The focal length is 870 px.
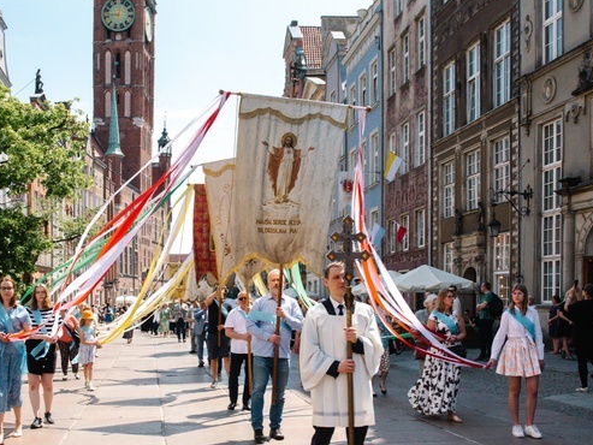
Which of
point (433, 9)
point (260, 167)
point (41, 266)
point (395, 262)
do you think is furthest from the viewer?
point (41, 266)

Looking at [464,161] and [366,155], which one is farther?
[366,155]

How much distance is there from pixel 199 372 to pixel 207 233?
478 centimetres

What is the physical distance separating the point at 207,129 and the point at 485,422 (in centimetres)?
524

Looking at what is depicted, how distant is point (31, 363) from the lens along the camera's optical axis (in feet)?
36.7

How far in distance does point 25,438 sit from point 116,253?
2447 millimetres

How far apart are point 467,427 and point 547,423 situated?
1.08 m

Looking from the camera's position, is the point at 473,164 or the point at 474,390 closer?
the point at 474,390

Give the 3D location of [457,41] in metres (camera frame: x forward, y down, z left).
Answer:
(30.00, -6.22, -5.54)

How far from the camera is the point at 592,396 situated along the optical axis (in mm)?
13440

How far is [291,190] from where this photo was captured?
36.2 ft

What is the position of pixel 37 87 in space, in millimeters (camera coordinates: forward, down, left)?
(63274, -9782, 18698)

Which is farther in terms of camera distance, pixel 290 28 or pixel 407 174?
pixel 290 28

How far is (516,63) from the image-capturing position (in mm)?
24987

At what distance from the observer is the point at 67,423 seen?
38.3 ft

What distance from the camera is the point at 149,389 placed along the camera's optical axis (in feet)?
54.2

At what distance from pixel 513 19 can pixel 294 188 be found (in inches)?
651

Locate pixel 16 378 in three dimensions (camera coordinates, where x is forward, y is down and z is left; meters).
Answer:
(10.22, 1.83, 3.29)

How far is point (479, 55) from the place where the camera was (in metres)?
28.2

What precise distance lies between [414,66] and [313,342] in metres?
29.1

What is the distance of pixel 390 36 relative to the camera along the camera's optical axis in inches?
1526

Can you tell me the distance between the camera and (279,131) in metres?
11.0

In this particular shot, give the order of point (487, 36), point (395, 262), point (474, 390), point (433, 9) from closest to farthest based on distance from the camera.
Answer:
point (474, 390)
point (487, 36)
point (433, 9)
point (395, 262)
